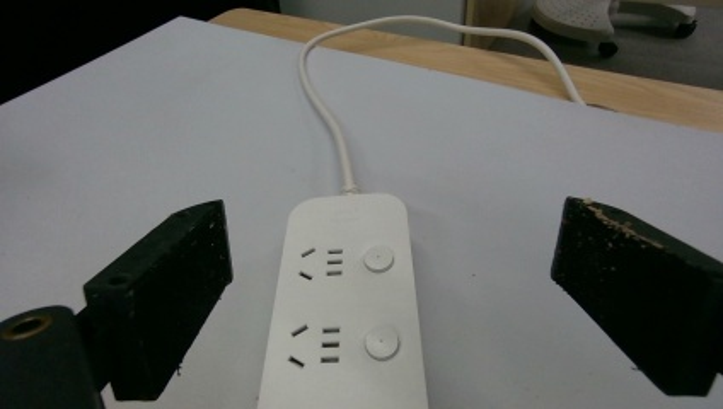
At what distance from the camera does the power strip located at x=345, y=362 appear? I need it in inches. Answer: 5.9 inches.
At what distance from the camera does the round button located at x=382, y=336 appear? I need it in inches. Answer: 6.1 inches.
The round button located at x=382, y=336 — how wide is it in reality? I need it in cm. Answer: 1.4 centimetres.
